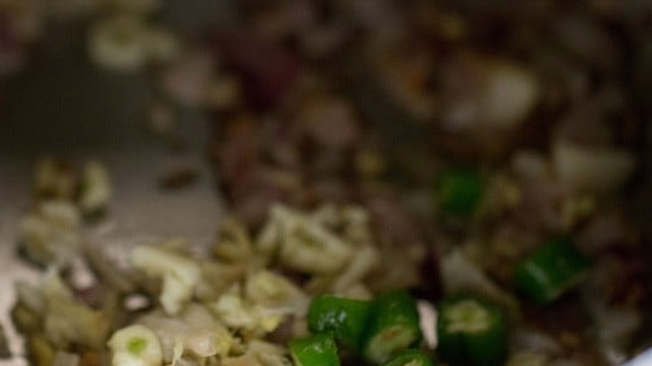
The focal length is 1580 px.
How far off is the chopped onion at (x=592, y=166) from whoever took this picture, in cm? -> The camera is 24.6 centimetres from the chopped onion at (x=592, y=166).
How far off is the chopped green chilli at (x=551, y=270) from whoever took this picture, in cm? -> The camera is 23.1 centimetres from the chopped green chilli at (x=551, y=270).
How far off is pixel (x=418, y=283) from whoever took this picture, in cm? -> The camera is 23.4 centimetres from pixel (x=418, y=283).
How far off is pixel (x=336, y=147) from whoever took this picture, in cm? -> The camera is 25.0 centimetres from pixel (x=336, y=147).
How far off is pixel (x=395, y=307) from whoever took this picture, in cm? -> The camera is 21.6 centimetres from pixel (x=395, y=307).
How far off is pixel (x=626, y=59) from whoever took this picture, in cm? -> The camera is 25.4 centimetres from pixel (x=626, y=59).
